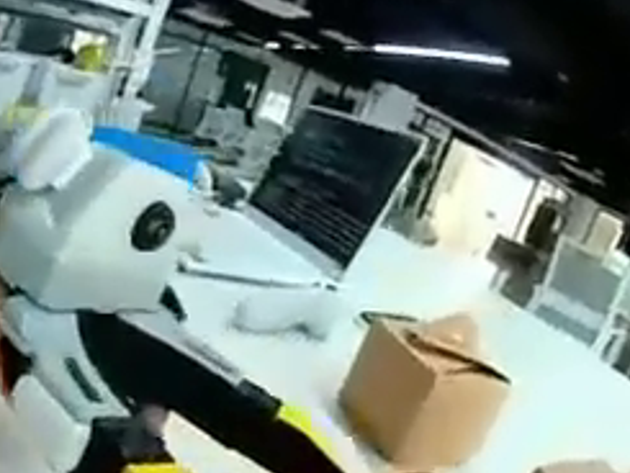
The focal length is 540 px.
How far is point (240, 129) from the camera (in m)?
5.72
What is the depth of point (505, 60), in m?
4.32
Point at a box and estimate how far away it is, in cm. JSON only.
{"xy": [420, 397], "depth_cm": 38.6}
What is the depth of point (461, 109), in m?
5.22
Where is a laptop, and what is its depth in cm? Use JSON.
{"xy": [335, 173], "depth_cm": 84.5}
